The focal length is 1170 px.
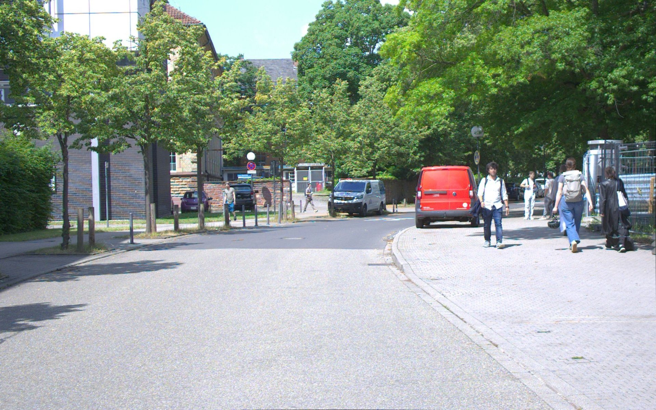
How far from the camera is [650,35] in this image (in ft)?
133

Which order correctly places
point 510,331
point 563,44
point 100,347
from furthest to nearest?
point 563,44
point 510,331
point 100,347

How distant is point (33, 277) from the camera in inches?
788

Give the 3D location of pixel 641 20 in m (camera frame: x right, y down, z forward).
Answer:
(11.23, -6.36, 41.63)

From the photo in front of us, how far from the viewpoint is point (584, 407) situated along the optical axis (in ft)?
26.0

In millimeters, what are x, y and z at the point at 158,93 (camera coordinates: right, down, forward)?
(-4977, -3168, 34763)

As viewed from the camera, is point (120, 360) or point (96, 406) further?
point (120, 360)

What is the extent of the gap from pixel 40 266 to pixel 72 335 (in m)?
11.3

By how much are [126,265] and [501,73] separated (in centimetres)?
2482

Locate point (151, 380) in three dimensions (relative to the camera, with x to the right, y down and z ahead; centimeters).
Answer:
(-134, 137, 895)

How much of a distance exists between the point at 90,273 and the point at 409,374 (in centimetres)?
1250

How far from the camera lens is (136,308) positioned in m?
14.3

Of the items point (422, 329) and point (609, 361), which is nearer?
point (609, 361)

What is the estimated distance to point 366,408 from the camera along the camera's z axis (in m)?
7.89

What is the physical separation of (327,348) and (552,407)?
3.09 m

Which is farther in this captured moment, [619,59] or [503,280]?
[619,59]

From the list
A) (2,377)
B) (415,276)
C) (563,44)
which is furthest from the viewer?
(563,44)

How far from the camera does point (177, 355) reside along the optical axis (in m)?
10.3

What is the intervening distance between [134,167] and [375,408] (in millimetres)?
46519

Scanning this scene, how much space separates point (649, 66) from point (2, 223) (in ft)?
73.2

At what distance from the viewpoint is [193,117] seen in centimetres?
3409

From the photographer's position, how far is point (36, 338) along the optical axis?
38.3ft

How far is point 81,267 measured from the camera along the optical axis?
75.0 feet
